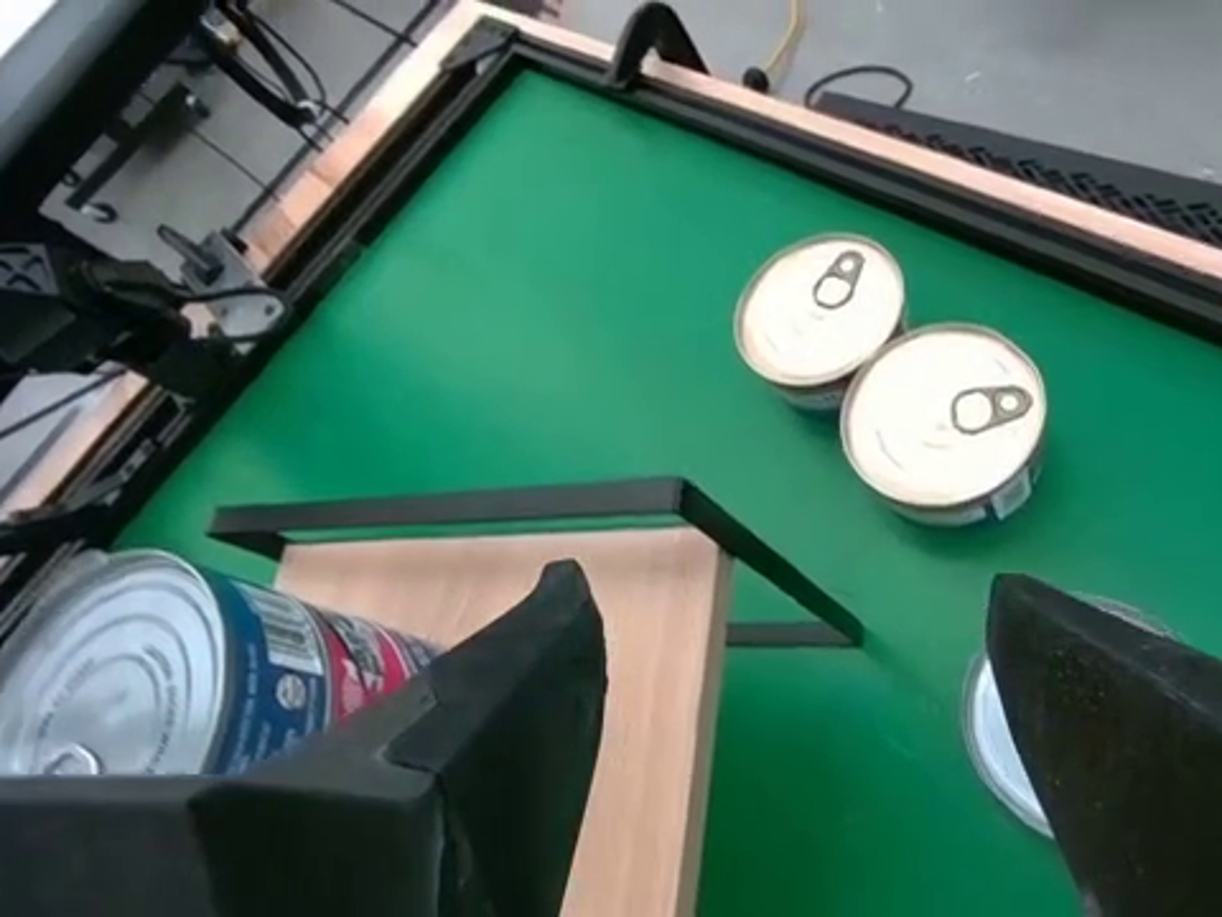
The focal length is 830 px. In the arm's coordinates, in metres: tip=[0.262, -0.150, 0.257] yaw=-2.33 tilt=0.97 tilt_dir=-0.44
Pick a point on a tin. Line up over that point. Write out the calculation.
Tin: pixel (983, 742)
Going straight down, the gripper lands at: (1034, 829)
Gap right in the picture ≈ -0.009 m
Gap up in the picture ≈ 0.027 m
Picture right, in the arm's axes = (cos(yaw), sin(yaw)) = (cos(-2.33), sin(-2.33)) = (-0.688, -0.725)
Picture up, in the arm's axes = (-sin(yaw), cos(yaw)) = (0.725, -0.688)
Move = gap right × picture right + gap up × picture up = -0.009 × (-0.688, -0.725) + 0.027 × (0.725, -0.688) = (0.026, -0.012) m
New position = tip + move = (0.262, -0.150) + (0.026, -0.012) = (0.288, -0.162) m
Distance to move = √(0.026² + (-0.012)²) = 0.029 m
Already lined up (within 0.02 m)? 0.029 ≥ 0.02, so no
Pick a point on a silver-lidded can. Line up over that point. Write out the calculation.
Silver-lidded can: pixel (826, 301)
Going straight down, the gripper lands at: (1034, 829)
Gap right in the picture ≈ -0.048 m
Gap up in the picture ≈ 0.234 m
Picture right, in the arm's axes = (cos(yaw), sin(yaw)) = (cos(-2.33), sin(-2.33)) = (-0.688, -0.725)
Picture up, in the arm's axes = (-sin(yaw), cos(yaw)) = (0.725, -0.688)
Move = gap right × picture right + gap up × picture up = -0.048 × (-0.688, -0.725) + 0.234 × (0.725, -0.688) = (0.203, -0.126) m
New position = tip + move = (0.262, -0.150) + (0.203, -0.126) = (0.465, -0.276) m
Distance to move = √(0.203² + (-0.126)²) = 0.239 m
Already lined up (within 0.02 m)? 0.239 ≥ 0.02, so no
